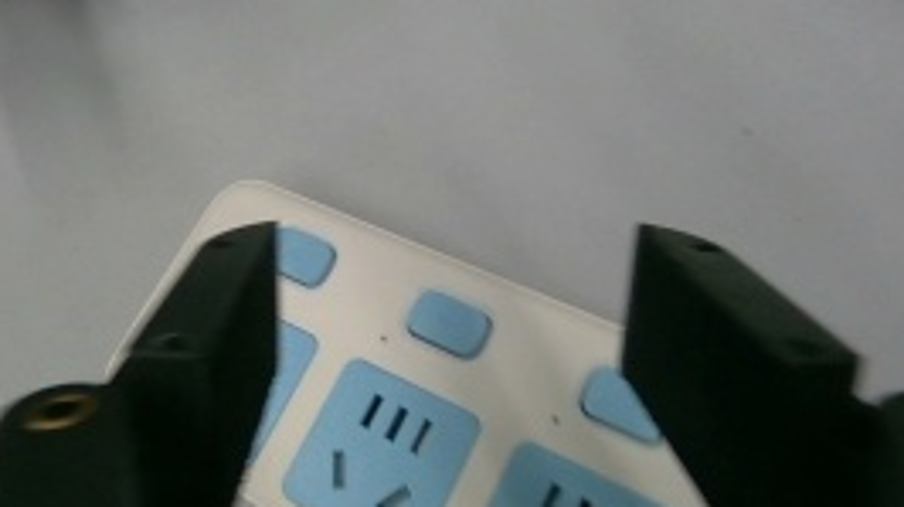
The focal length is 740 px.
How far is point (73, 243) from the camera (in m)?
0.24
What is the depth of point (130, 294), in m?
0.23
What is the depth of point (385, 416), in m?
0.16
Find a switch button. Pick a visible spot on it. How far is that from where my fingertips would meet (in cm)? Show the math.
Where the fingertips would meet: at (438, 264), depth ≈ 11.2 cm
Switch button: at (443, 321), depth ≈ 16.9 cm
Ahead = object depth - fingertip depth = 16.9 - 11.2 = 5.7 cm
Right of the fingertips ≈ 0.6 cm
Down from the fingertips ≈ 1.7 cm
Total distance = √(ahead² + right² + down²) = √(5.7² + 0.6² + 1.7²) = 6.0 cm
